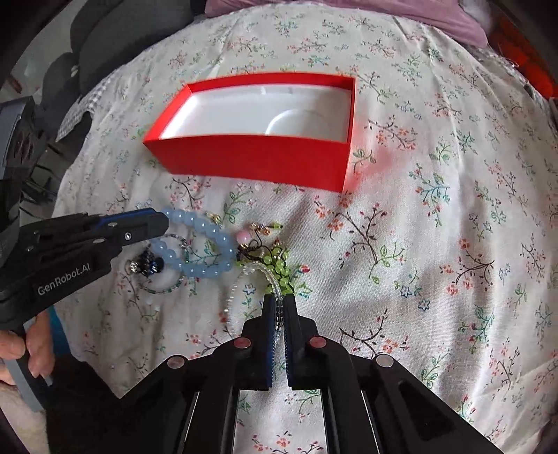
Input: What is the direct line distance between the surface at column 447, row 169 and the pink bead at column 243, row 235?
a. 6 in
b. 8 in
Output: b
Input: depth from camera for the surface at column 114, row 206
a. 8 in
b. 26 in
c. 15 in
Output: a
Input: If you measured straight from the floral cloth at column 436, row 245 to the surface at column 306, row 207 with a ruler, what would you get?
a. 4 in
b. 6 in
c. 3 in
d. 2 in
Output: a
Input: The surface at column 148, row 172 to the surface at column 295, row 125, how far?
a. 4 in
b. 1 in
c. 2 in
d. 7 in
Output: d
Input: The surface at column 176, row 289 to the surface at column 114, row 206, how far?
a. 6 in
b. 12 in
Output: a
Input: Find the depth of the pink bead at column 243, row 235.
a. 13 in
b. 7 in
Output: b
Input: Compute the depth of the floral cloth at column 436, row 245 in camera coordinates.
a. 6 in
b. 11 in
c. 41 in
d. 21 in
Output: a
